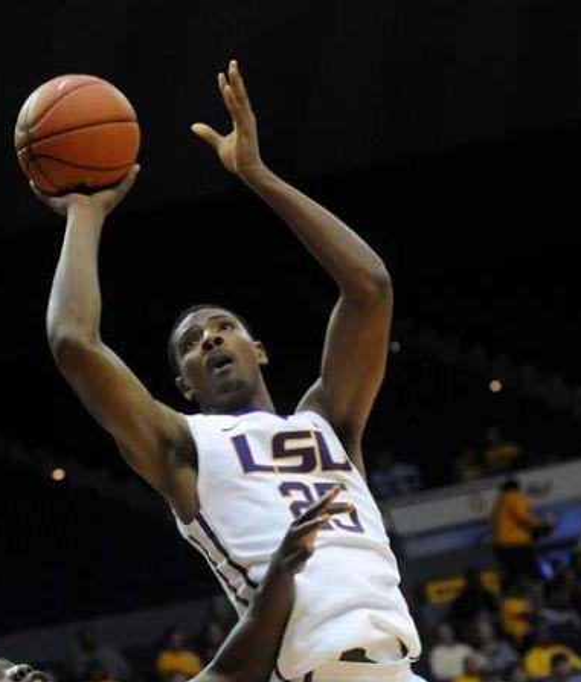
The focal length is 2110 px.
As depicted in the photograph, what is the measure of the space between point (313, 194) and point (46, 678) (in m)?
12.6

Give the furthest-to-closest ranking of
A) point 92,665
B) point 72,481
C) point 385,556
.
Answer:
point 72,481 → point 92,665 → point 385,556

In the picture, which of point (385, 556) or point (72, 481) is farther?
point (72, 481)

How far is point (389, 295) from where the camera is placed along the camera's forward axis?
193 inches

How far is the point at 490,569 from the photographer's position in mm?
17913

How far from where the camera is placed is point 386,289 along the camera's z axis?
4.90 meters

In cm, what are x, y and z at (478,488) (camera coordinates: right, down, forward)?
(164, 129, 1850)

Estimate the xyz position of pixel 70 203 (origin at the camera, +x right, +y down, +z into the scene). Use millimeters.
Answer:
(-476, -297, 4566)

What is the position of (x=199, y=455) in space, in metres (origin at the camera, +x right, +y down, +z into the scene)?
(-0.20, 0.25, 4.63)

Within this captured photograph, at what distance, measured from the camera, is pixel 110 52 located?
1517cm

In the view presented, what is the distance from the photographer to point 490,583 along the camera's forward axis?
16753mm

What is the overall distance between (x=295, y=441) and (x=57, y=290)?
649 mm

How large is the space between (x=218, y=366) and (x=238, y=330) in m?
0.10

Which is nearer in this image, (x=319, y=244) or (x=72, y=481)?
(x=319, y=244)

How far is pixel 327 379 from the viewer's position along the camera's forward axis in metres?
4.96

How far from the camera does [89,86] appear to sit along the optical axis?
476cm

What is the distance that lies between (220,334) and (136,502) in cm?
1465

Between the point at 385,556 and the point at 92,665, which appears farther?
the point at 92,665

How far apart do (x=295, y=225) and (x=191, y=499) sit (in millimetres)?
705

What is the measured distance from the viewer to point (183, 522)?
469 cm

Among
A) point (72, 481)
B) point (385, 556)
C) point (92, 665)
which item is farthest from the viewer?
point (72, 481)

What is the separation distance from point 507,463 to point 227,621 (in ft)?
16.8

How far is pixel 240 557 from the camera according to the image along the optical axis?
4.57 metres
